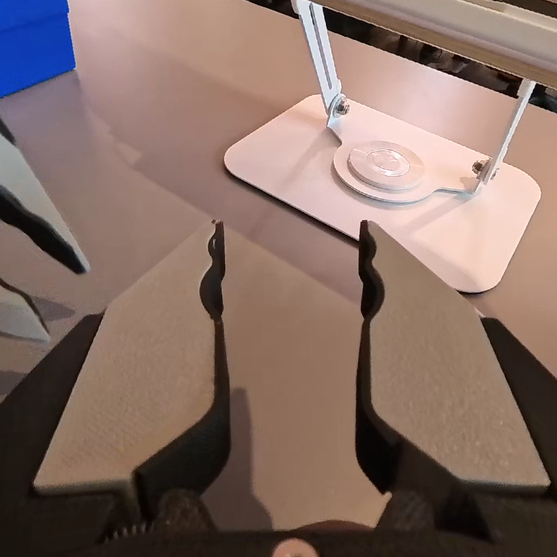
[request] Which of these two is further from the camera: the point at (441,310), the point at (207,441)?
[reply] The point at (441,310).
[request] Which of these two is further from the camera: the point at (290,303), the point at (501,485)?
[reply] The point at (290,303).
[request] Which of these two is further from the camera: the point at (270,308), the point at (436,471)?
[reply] The point at (270,308).
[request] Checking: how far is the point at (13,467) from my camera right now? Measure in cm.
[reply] 6.6 centimeters.
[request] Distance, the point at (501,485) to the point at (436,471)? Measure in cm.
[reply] 0.9 centimeters.
